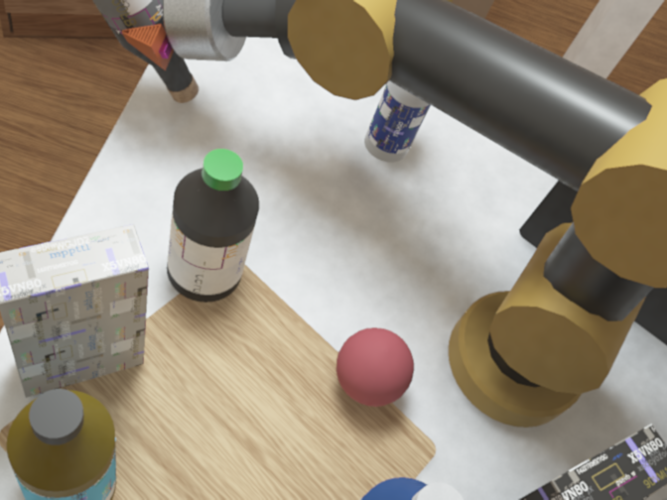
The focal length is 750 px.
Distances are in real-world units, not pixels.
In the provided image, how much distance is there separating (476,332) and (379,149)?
232 millimetres

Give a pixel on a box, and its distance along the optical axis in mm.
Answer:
(73, 307), 502 mm

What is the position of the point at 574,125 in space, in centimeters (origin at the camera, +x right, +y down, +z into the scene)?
(15.6, -8.1, 49.1)

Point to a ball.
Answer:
(375, 366)

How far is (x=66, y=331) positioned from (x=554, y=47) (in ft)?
6.909

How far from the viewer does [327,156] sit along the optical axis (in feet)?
2.633

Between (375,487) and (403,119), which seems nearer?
(375,487)

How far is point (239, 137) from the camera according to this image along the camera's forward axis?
788mm

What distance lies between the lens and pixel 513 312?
0.584 m

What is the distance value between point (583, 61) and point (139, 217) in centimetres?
131.5

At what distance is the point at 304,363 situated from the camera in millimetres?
667

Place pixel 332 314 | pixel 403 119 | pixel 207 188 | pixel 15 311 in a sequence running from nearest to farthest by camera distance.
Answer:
1. pixel 15 311
2. pixel 207 188
3. pixel 332 314
4. pixel 403 119

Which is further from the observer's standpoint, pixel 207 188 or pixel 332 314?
pixel 332 314

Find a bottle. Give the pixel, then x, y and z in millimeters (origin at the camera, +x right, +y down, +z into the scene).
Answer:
[64,447], at (-162, 119, 449)

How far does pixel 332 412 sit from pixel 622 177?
1.053 feet

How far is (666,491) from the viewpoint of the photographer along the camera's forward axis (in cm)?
68.7

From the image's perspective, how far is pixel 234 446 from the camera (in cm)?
61.3

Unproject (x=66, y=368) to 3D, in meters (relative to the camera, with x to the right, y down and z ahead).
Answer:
(-0.206, 0.092, 0.579)

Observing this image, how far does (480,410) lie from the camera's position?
0.680m

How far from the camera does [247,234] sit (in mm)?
608
